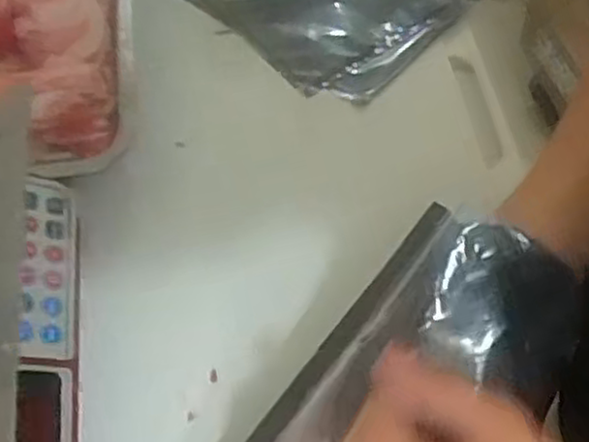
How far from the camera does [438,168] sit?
72.4cm

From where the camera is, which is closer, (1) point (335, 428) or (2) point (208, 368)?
(1) point (335, 428)

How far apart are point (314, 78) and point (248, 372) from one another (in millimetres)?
263

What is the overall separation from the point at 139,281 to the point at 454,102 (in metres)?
0.347

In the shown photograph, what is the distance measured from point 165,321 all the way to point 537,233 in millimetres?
265

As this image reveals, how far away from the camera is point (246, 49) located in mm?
658

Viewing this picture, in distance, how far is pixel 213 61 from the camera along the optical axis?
65.1cm

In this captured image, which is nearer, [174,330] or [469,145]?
[174,330]

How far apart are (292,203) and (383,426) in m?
0.339

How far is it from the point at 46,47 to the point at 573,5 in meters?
1.376

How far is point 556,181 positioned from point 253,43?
1.059 feet

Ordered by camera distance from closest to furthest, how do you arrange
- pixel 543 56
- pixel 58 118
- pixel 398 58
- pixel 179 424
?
pixel 179 424 < pixel 58 118 < pixel 398 58 < pixel 543 56

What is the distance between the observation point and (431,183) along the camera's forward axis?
72.9 cm

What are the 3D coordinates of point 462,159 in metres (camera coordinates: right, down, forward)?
(0.172, -0.063, 0.721)

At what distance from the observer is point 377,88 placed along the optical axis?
0.623 m

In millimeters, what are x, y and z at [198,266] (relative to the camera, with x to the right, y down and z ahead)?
(-74, 35, 583)

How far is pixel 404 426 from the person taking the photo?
33.8cm

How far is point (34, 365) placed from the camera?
0.457 m

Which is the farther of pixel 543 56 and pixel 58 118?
pixel 543 56

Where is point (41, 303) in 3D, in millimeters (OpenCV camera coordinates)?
(-158, 52, 480)

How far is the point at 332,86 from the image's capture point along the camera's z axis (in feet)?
2.048

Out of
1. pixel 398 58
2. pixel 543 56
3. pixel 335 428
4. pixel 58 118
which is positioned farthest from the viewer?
pixel 543 56

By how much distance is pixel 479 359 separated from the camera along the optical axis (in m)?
0.400
